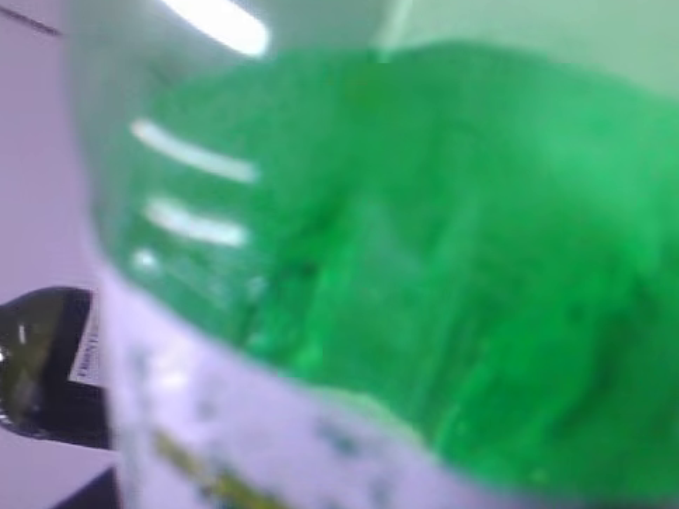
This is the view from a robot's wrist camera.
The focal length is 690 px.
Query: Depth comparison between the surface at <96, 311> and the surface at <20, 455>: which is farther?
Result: the surface at <20, 455>
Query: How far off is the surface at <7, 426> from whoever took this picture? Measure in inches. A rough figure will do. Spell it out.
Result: eleven inches
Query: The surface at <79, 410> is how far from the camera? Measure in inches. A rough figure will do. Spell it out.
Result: eleven inches
